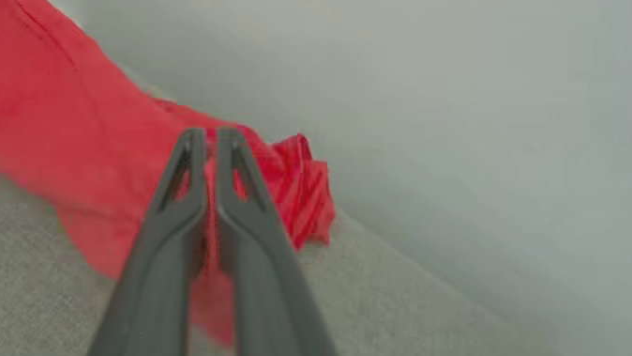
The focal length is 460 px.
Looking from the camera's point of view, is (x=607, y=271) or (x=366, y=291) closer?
(x=366, y=291)

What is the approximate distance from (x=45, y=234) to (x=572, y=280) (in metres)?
0.452

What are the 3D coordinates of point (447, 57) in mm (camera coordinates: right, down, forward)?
(99, -93, 376)

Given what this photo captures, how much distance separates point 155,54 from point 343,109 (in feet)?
0.701

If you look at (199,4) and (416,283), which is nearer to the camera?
(416,283)

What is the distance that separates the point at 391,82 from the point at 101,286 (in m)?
0.285

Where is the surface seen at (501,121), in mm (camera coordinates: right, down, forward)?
(141, -46, 397)

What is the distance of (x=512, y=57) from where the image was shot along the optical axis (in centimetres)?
35.9

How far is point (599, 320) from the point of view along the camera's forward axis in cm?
50.5

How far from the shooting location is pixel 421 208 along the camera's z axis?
1.604ft

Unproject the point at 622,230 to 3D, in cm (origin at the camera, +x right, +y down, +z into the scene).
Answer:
(23.6, 3.9, 42.8)

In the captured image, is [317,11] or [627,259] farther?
[627,259]

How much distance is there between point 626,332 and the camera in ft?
1.645

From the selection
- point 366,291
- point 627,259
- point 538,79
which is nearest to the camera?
point 366,291

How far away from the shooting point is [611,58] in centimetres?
34.0

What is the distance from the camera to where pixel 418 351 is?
29.2 centimetres

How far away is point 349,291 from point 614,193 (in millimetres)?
243

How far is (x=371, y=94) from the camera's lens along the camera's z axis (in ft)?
1.372

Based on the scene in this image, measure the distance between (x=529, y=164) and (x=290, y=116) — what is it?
205 millimetres

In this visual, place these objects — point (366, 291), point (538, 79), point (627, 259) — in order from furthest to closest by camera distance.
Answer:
point (627, 259) > point (538, 79) > point (366, 291)

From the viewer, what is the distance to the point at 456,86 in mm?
390

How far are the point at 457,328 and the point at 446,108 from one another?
17.3 centimetres

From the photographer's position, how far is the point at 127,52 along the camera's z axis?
48.8cm
